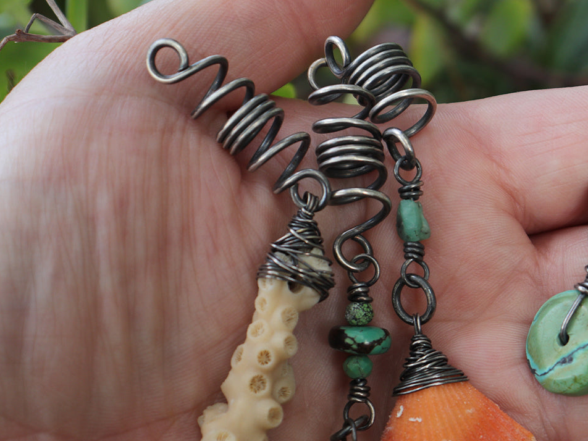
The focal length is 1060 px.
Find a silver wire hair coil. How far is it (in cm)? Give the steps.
Pixel: (241, 118)
Opposite edges: (154, 42), (297, 164)
Span in the image = sqrt((297 - 154)**2 + (164 - 42)**2) = 188 px
Actual span ~ 3.4 cm
Depth = focal length * actual span / span in the image = 1060 * 3.4 / 188 = 19.2 cm
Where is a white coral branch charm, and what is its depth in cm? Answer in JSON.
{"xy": [268, 370], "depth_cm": 18.7}
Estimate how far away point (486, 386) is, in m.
0.210
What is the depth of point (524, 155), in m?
0.213
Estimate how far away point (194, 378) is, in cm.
19.0
